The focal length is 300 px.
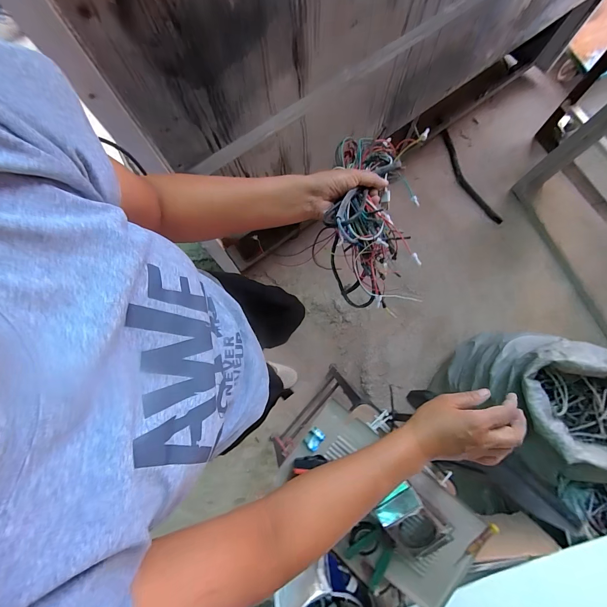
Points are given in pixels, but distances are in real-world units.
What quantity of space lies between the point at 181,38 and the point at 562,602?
1.978 m

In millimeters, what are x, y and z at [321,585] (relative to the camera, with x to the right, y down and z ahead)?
(60, 939, 1009)

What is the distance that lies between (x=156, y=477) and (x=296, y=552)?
0.186m

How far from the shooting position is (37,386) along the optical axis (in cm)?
15.2

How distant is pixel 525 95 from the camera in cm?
156.4

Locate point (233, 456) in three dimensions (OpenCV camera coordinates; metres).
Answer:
(-0.304, 0.666, 1.318)

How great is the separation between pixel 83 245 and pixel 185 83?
18.23 inches

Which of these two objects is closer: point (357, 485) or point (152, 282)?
point (152, 282)

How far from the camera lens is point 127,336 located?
0.699ft

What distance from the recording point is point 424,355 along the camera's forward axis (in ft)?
4.480

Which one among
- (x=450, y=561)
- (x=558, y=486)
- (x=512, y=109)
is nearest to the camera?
(x=450, y=561)

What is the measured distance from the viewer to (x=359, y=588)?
3.284 ft

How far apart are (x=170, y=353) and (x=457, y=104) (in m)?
1.908

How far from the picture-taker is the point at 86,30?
0.378m

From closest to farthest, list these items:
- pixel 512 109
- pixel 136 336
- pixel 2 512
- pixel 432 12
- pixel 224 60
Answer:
pixel 2 512
pixel 136 336
pixel 224 60
pixel 432 12
pixel 512 109

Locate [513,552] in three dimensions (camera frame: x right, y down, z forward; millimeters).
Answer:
(545, 647, 784)

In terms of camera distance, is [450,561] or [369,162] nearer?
[369,162]

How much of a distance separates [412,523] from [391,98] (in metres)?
1.133

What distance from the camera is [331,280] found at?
4.638 feet

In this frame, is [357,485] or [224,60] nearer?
[357,485]

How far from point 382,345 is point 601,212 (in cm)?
109.0

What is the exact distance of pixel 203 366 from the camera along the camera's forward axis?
263mm

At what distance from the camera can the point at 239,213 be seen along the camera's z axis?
398 mm
